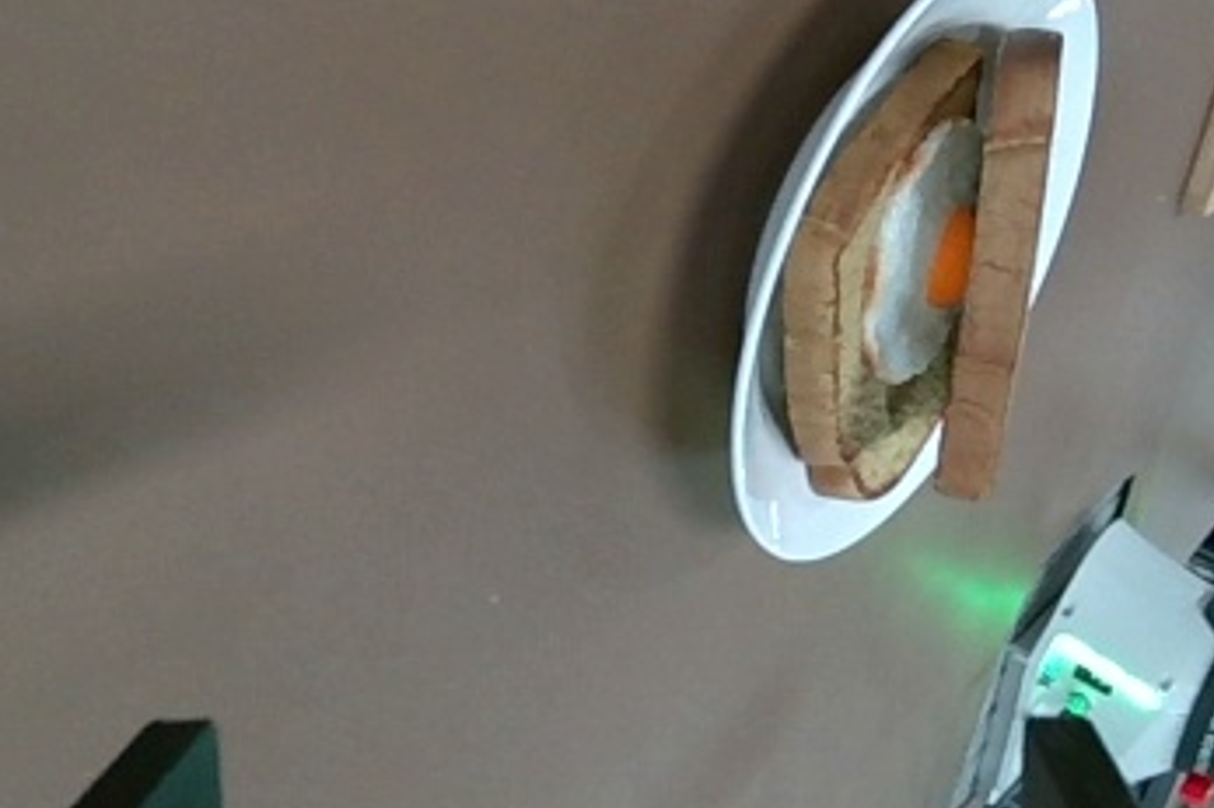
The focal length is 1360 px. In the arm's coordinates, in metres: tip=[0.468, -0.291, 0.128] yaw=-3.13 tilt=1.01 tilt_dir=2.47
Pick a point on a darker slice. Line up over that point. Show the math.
Darker slice: pixel (823, 341)
Where the gripper would land: (44, 313)
Offset right in the image: about 0.191 m
Offset up in the image: about -0.124 m
Image right, in the arm's axes = (cos(yaw), sin(yaw)) = (cos(-3.13), sin(-3.13)) = (-1.000, -0.012)
Image up, in the arm's axes = (-sin(yaw), cos(yaw)) = (0.012, -1.000)
Move = offset right * image right + offset up * image up = 0.191 * (-1.000, -0.012) + (-0.124) * (0.012, -1.000) = (-0.192, 0.122) m
Goal = tip + move = (0.468, -0.291) + (-0.192, 0.122) = (0.276, -0.169) m
Length of the move = sqrt((-0.192)^2 + 0.122^2) = 0.227 m
Lined up before the move (within 0.02 m)? 0.227 >= 0.02, so no
